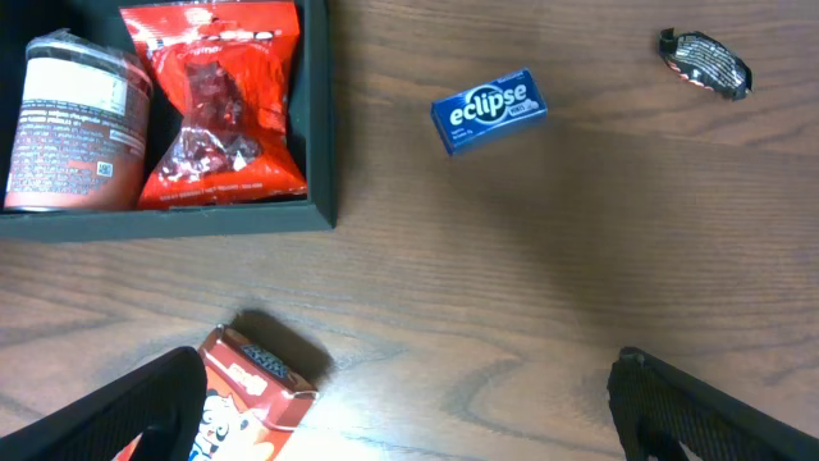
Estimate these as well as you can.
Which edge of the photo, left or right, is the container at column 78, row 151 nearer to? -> Left
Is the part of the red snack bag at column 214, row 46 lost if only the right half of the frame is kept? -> Yes
